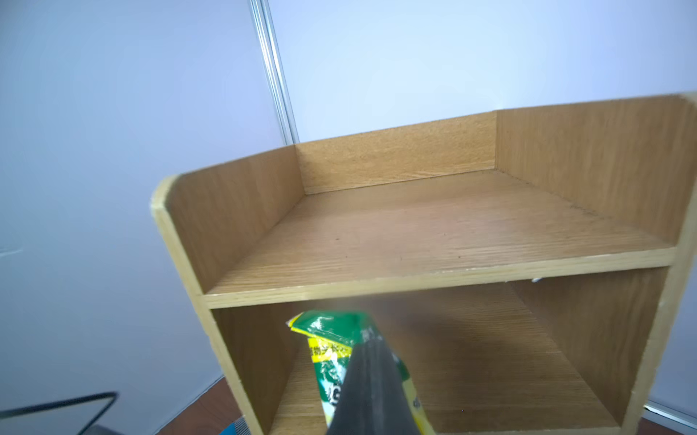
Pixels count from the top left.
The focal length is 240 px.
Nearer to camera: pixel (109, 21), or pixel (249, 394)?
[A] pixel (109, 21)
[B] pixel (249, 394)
[B] pixel (249, 394)
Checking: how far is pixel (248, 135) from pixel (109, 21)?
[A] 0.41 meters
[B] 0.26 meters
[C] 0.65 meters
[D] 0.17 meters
[B] 0.26 meters
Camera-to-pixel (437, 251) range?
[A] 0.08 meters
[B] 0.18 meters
[B] 0.18 meters
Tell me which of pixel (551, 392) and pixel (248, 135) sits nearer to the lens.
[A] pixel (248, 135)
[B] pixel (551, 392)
[B] pixel (551, 392)
